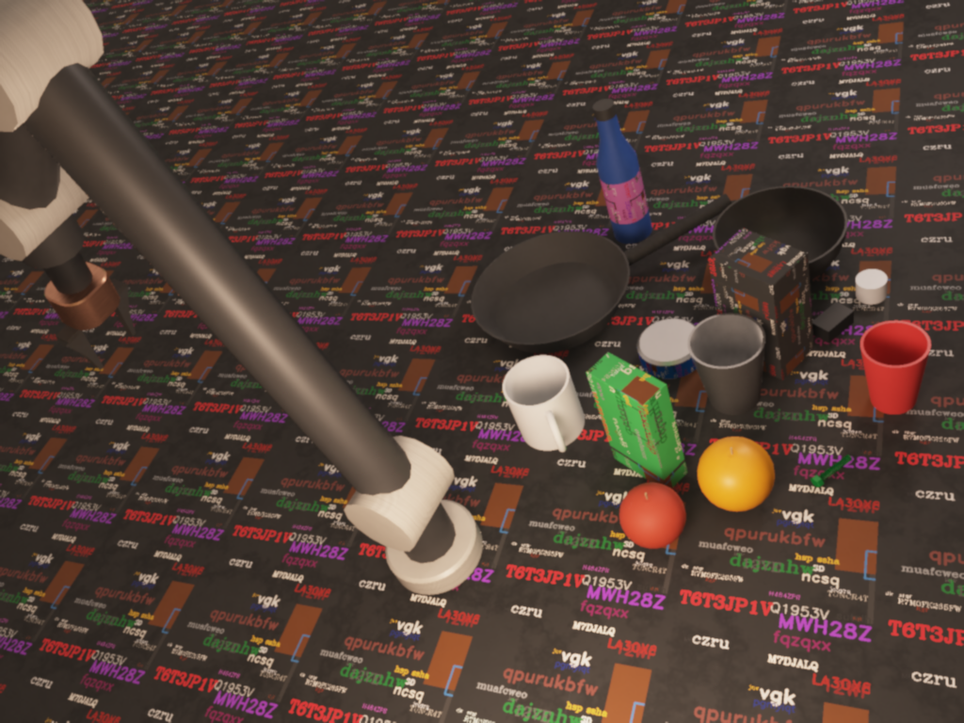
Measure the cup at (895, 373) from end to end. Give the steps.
True size ≈ 10.7 cm
Endpoints: (895, 321), (895, 413)
Size in the image = 413 - 321 = 92 px
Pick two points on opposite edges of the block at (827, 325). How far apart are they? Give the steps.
True size ≈ 5.4 cm
Endpoints: (816, 336), (848, 309)
Size in the image = √((848 - 816)² + (336 - 309)²) = 42 px
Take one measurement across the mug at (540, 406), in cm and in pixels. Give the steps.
True size ≈ 8.3 cm
Endpoints: (514, 416), (576, 393)
Size in the image = √((576 - 514)² + (416 - 393)²) = 66 px
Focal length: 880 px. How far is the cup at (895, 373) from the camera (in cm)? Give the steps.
Depth = focal length × true size / size in the image = 880 × 10.7 / 92 = 102.3 cm
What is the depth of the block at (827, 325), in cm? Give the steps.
Depth = focal length × true size / size in the image = 880 × 5.4 / 42 = 113.1 cm
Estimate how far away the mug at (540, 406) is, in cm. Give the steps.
Depth = focal length × true size / size in the image = 880 × 8.3 / 66 = 110.7 cm
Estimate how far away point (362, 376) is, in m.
1.358
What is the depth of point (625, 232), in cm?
136.1
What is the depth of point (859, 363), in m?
1.094
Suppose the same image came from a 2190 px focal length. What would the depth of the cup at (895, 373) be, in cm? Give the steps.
Depth = focal length × true size / size in the image = 2190 × 10.7 / 92 = 254.7 cm
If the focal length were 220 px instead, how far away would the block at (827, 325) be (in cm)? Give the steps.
Depth = focal length × true size / size in the image = 220 × 5.4 / 42 = 28.3 cm
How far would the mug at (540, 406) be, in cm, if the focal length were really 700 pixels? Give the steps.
Depth = focal length × true size / size in the image = 700 × 8.3 / 66 = 88.0 cm
